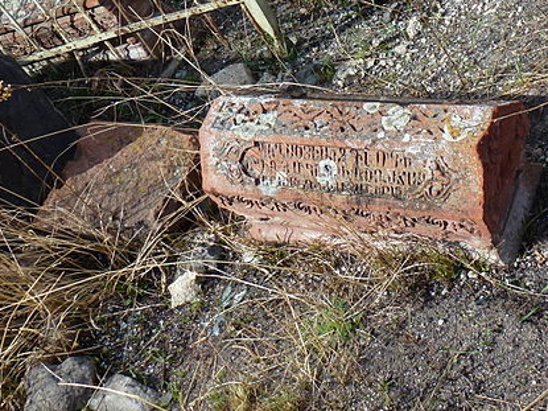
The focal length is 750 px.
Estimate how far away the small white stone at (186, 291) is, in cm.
320.5
